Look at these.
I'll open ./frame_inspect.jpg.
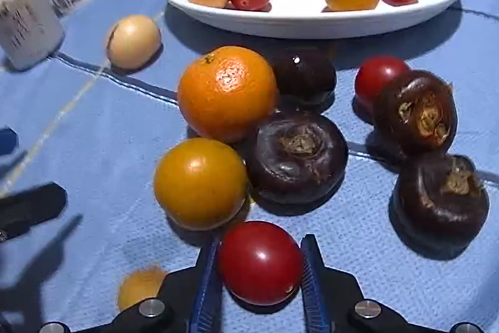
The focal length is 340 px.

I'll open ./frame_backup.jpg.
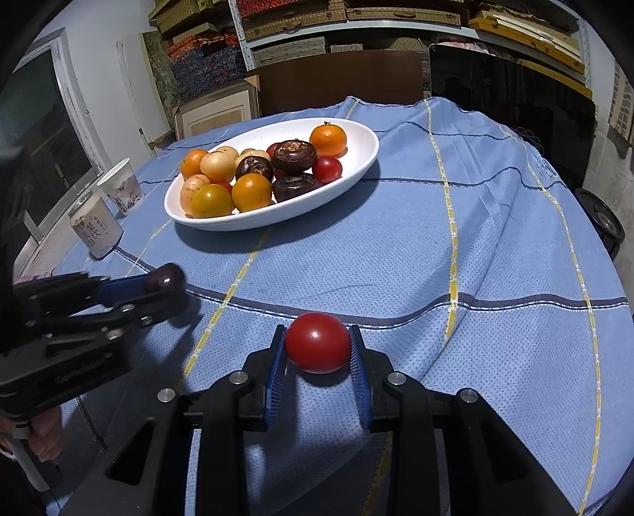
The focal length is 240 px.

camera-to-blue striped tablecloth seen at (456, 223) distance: 180 millimetres
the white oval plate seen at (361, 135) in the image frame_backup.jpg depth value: 261 millimetres
